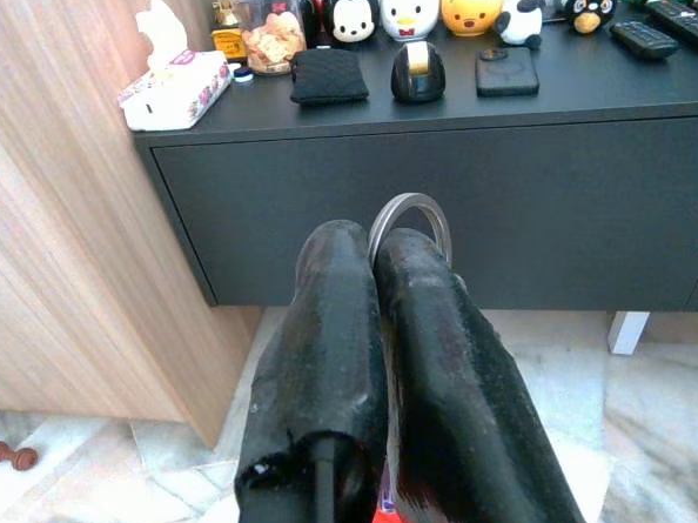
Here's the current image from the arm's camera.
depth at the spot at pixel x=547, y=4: 81 cm
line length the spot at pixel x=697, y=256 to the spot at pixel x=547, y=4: 48 cm
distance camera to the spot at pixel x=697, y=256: 67 cm
